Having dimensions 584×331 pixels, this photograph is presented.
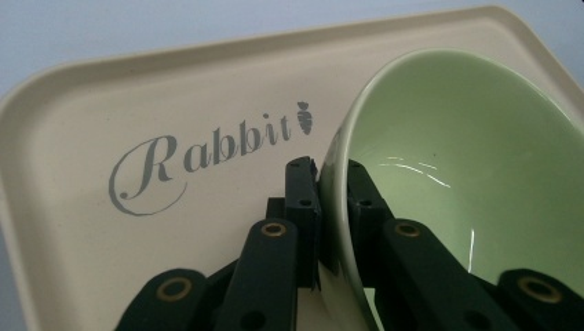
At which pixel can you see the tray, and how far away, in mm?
[103, 124], 125 mm

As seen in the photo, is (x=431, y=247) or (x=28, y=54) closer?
(x=431, y=247)

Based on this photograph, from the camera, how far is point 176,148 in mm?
131

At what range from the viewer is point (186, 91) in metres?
0.143

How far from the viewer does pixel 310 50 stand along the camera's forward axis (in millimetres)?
180

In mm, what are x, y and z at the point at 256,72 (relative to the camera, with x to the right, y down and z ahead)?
(-19, -50, 162)

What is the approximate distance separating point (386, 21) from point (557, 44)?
22.6cm

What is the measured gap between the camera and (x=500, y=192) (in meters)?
0.121

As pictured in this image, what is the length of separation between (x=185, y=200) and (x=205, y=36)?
9.4 cm

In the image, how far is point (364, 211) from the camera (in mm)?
72

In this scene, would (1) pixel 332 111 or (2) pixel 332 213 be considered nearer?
(2) pixel 332 213

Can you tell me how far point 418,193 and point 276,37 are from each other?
11.1 cm

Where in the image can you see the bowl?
(455, 159)

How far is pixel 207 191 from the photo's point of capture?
0.128 m

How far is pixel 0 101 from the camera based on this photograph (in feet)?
0.345

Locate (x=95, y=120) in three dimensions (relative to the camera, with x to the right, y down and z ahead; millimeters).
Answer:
(-82, -19, 124)

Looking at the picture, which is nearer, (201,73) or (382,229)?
(382,229)

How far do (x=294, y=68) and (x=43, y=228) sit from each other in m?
0.136

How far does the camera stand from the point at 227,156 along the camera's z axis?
0.451 ft
